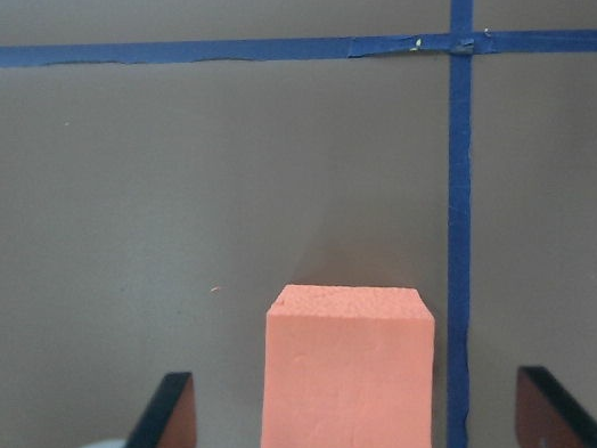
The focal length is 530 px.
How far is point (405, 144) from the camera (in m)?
0.239
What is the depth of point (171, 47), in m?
0.245
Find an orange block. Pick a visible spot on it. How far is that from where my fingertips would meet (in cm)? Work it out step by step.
Where the fingertips would meet: at (351, 381), depth ≈ 16.0 cm
Orange block: at (349, 357), depth ≈ 18.3 cm
Ahead = object depth - fingertip depth = 18.3 - 16.0 = 2.3 cm
Right of the fingertips ≈ 0.1 cm
Down from the fingertips ≈ 0.0 cm
Distance = √(ahead² + right² + down²) = √(2.3² + 0.1² + 0.0²) = 2.3 cm
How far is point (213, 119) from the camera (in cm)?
24.4
